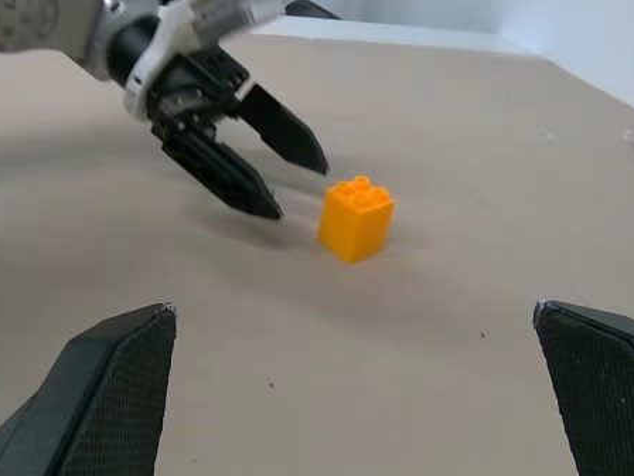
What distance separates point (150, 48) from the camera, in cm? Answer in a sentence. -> From the lens, point (150, 48) is about 30.9 centimetres away.
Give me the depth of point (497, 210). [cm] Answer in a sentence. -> The range from the camera to point (497, 210) is 43.0 centimetres.
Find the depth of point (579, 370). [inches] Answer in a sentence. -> Point (579, 370) sits 3.4 inches from the camera.
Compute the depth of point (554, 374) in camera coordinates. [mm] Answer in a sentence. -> In this image, the depth of point (554, 374) is roughly 96 millimetres.
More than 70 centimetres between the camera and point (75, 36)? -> No.
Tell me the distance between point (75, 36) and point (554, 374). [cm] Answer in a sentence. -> The distance separating point (75, 36) and point (554, 374) is roughly 31.0 centimetres.
